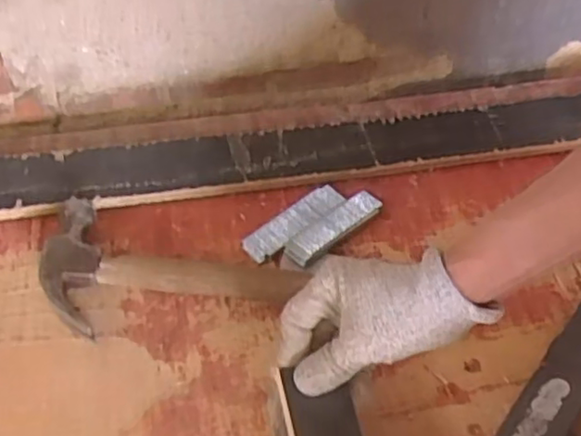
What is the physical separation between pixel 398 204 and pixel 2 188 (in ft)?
1.24

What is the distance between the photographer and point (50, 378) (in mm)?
504

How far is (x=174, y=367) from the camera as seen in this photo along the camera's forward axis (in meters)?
0.52

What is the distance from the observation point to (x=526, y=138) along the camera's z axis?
27.50 inches

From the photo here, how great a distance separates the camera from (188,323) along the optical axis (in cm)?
54.4

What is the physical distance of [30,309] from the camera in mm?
544

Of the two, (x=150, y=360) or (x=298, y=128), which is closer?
(x=150, y=360)

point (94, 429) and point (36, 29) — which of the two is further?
point (36, 29)

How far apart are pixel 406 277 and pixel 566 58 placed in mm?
542

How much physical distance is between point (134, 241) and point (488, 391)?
33.3 centimetres

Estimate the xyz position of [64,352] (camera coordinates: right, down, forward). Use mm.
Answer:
(-183, 109, 519)

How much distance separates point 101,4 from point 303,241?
29.1 cm

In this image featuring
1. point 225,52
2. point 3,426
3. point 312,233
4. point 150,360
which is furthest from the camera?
point 225,52

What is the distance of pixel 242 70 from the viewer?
2.339ft

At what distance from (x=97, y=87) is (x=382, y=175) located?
314mm

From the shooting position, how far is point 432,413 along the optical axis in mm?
507

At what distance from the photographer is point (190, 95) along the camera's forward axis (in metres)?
0.72

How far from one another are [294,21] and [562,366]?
42.6 cm

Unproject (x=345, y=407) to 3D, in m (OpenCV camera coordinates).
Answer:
(0.038, 0.133, 0.448)

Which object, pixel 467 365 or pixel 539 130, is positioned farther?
pixel 539 130

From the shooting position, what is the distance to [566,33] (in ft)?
2.57

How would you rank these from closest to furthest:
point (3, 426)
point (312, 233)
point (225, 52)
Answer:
point (3, 426), point (312, 233), point (225, 52)

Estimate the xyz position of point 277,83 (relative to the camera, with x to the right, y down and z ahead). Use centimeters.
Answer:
(-1.5, -15.5, 74.0)
